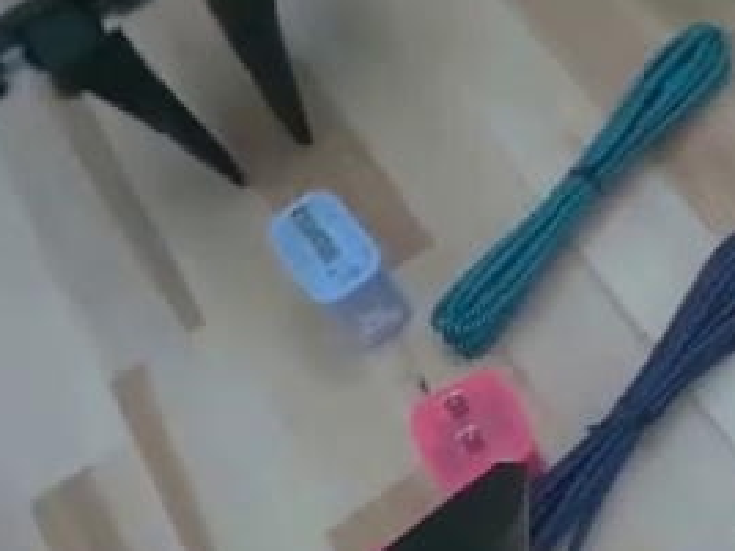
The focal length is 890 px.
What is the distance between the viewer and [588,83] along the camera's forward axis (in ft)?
1.200

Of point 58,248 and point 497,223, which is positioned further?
point 58,248

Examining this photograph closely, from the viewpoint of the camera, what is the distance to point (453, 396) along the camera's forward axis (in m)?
0.277

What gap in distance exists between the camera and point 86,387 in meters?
0.372

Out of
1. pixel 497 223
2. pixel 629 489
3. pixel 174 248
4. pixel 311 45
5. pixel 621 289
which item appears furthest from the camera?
pixel 311 45

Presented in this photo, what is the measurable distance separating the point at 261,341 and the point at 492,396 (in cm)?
11.3

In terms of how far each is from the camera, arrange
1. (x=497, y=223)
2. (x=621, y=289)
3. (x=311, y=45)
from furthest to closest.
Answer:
1. (x=311, y=45)
2. (x=497, y=223)
3. (x=621, y=289)

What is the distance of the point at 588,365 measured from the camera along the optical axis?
0.310 meters

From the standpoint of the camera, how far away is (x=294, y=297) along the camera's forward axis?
361mm

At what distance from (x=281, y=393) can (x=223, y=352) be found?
0.102 feet

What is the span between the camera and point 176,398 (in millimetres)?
356

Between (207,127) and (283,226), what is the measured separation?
0.241 feet

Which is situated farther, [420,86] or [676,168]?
[420,86]

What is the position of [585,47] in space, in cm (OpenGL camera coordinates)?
(9.3, 9.7, -37.4)

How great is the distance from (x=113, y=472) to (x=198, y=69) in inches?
7.31

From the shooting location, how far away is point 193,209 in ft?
1.300

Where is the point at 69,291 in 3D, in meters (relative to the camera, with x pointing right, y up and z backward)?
(-0.117, -0.008, -0.396)

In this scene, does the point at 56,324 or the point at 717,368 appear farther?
the point at 56,324

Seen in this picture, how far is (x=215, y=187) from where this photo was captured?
1.306 feet

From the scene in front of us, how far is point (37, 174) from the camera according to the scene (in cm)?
43.1

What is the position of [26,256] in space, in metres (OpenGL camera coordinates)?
(-0.139, 0.007, -0.412)

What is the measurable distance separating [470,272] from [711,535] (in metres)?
0.127

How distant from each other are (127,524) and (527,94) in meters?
0.227
